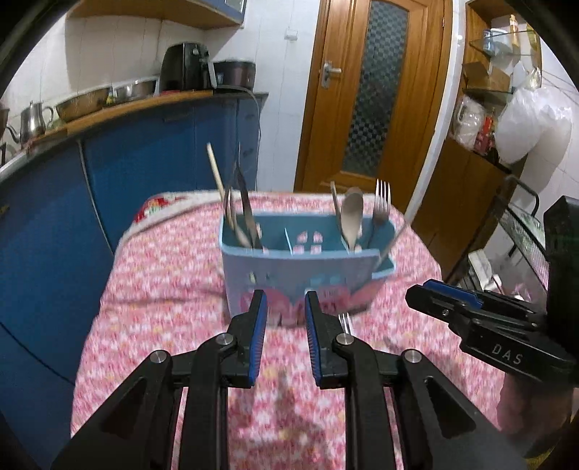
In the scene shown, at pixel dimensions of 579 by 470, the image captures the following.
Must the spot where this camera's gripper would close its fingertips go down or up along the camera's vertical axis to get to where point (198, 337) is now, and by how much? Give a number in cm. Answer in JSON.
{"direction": "down", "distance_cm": 7.2}

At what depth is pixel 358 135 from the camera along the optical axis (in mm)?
1272

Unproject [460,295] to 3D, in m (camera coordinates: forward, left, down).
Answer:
(0.128, -0.130, 0.041)

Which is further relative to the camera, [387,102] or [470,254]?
[387,102]

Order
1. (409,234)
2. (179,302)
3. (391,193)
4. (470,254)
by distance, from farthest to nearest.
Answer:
1. (391,193)
2. (470,254)
3. (409,234)
4. (179,302)

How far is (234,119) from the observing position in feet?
3.198

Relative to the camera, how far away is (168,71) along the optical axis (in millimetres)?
713

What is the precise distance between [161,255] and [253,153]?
1.240 metres

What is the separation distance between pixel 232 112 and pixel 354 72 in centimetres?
78.0

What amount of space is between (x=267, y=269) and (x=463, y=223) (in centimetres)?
109.8

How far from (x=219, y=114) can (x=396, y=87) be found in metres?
1.066

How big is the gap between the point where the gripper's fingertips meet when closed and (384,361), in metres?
0.073

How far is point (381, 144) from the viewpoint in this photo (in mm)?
1274

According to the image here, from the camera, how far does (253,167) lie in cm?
145.6

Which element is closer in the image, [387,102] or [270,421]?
[270,421]

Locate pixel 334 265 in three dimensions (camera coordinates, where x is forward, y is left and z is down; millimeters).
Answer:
(194, -40, 21)

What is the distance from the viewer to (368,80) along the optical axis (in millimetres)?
1032

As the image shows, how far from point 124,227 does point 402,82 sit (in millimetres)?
1579

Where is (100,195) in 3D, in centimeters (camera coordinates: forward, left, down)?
(38.6, 45.8, -11.3)

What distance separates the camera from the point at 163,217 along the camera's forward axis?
0.365 meters

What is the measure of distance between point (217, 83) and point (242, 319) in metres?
1.357

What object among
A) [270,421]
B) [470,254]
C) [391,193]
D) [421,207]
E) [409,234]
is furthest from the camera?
[391,193]

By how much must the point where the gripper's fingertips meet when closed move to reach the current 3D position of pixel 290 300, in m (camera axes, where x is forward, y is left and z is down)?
(0.085, -0.002, 0.024)

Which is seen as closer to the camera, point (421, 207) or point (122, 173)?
point (122, 173)

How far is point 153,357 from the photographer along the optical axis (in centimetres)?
6.2

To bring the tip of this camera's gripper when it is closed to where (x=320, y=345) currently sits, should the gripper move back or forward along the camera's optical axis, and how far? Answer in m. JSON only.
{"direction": "back", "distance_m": 0.053}

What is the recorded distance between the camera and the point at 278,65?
43.31 inches
